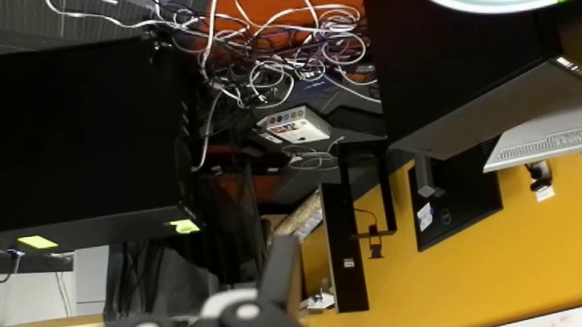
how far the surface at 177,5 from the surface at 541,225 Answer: It comes to 1.27 m.
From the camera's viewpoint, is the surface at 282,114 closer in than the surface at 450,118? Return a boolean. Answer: False
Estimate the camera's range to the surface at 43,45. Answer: Its depth is about 1.62 m.
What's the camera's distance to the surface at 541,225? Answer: About 1.77 m from the camera.
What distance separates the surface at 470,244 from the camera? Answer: The surface at 470,244 sits about 2.07 m away.
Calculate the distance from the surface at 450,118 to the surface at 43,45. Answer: Roughly 1.10 m in a straight line.
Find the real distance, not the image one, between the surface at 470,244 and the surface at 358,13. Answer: I'd say 1.03 m.
